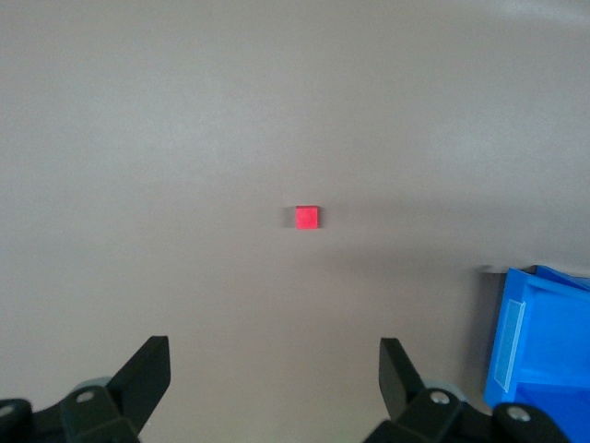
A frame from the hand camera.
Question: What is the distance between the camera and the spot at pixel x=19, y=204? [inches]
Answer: 24.6 inches

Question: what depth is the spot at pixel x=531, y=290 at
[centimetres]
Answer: 55.2 centimetres

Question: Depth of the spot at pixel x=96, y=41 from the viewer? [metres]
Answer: 0.577 metres

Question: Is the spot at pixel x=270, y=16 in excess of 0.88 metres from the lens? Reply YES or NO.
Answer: NO

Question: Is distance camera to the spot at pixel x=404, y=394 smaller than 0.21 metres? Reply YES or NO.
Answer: YES

